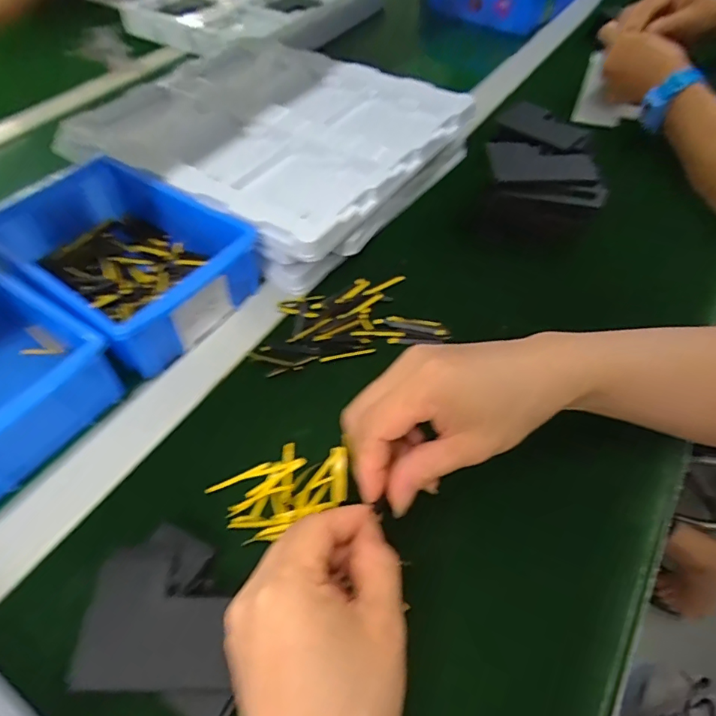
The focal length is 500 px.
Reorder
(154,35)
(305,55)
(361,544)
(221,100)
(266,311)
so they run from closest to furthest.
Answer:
(361,544) < (266,311) < (221,100) < (305,55) < (154,35)

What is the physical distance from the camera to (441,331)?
1.281 ft

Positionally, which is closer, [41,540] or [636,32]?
[41,540]

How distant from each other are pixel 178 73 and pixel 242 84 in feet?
0.26

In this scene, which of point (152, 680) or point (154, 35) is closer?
point (152, 680)

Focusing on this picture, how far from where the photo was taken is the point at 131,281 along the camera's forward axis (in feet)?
1.39

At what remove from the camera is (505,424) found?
247 mm

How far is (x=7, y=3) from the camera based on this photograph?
873mm

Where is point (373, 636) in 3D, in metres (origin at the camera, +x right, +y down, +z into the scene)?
(0.006, 0.108, 0.193)

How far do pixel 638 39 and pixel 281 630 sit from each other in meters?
0.69

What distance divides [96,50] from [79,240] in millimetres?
473

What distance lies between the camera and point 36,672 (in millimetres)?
260

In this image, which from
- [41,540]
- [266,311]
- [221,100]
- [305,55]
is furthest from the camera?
[305,55]

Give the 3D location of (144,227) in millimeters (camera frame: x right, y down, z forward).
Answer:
(-202, -123, 469)

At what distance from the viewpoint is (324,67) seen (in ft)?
1.90

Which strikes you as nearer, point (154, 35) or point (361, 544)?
point (361, 544)

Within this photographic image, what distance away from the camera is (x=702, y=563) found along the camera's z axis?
0.80m

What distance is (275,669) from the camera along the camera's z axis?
0.601ft

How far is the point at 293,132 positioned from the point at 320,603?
43.8 cm

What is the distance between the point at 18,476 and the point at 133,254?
0.22 metres

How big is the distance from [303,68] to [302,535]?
56.4 centimetres

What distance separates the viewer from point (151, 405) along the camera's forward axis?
0.38m

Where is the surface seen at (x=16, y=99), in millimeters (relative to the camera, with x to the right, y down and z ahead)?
(-471, -357, 685)
